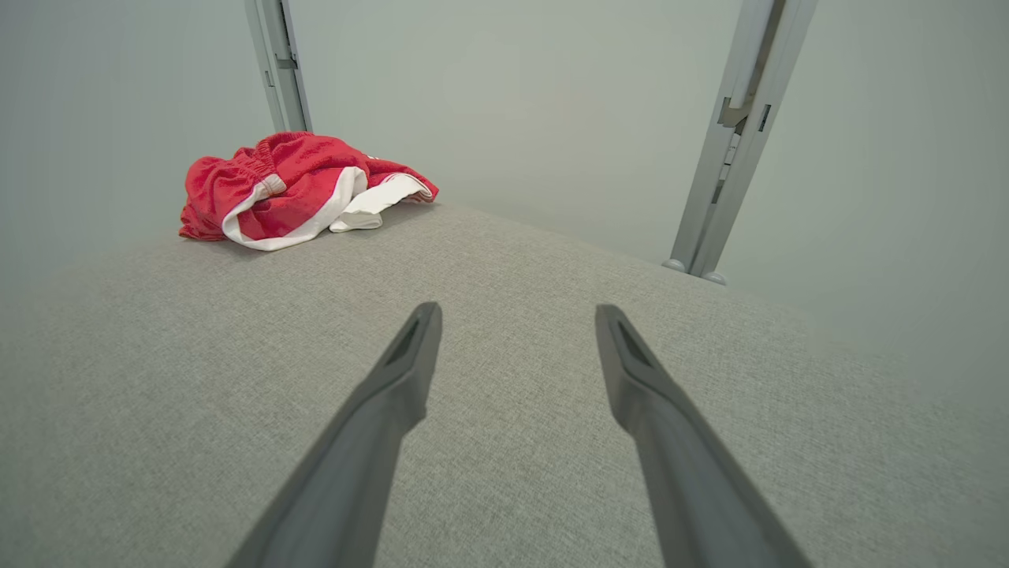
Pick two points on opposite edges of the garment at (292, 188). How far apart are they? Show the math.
Actual size ≈ 24.0 cm
Endpoints: (182, 213), (399, 164)
Size in pixels = √((399 − 182)² + (213 − 164)²) = 222 px
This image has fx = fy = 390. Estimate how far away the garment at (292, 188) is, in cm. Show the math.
Depth = focal length × actual size ÷ size in pixels = 390 × 24.0 ÷ 222 = 42.2 cm
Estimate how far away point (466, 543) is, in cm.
17.1
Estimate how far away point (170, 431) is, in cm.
21.9
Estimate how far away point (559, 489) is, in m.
0.191
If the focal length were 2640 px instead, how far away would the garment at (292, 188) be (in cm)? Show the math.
Depth = focal length × actual size ÷ size in pixels = 2640 × 24.0 ÷ 222 = 285.4 cm
